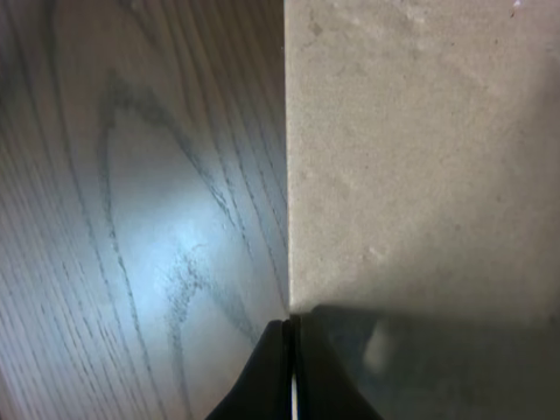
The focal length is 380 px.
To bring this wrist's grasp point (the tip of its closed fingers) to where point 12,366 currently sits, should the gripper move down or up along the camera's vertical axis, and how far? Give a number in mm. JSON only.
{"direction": "down", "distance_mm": 65}

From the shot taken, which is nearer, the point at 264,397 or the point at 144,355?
the point at 264,397

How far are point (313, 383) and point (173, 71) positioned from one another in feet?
0.63

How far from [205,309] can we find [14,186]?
0.457ft

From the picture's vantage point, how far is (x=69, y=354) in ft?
0.78

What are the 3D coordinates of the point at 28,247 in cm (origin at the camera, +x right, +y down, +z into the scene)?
(-15.3, 2.3, 23.7)

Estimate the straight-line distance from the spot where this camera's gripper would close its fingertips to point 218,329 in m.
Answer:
0.13

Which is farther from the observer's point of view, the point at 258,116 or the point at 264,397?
the point at 258,116

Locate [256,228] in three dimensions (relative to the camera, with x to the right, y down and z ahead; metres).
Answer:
(-0.013, 0.010, 0.206)

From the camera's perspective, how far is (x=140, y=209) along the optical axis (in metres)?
0.22

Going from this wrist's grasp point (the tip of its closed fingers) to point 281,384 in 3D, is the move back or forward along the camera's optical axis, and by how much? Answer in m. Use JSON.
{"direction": "back", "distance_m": 0.032}

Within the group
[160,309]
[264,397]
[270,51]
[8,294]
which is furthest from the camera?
[8,294]

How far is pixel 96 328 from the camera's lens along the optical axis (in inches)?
9.13

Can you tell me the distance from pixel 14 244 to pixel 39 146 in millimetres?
63

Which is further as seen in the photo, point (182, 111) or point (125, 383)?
point (125, 383)

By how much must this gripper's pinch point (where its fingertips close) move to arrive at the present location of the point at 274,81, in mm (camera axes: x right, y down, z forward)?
(-7, -101, 102)

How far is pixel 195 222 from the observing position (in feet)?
0.70

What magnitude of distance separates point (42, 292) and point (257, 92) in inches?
7.00

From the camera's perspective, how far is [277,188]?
0.20 meters

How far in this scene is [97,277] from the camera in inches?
9.00

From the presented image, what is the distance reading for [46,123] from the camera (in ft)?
0.74

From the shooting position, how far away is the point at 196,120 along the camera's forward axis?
0.681 ft

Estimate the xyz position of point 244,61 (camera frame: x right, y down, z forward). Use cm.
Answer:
(-1.8, -7.8, 19.9)

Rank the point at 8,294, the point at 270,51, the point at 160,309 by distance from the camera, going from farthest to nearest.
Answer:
the point at 8,294, the point at 160,309, the point at 270,51

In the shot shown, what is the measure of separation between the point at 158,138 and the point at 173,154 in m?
0.01

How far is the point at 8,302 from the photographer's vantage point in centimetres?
24.3

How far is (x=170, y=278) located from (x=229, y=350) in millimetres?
53
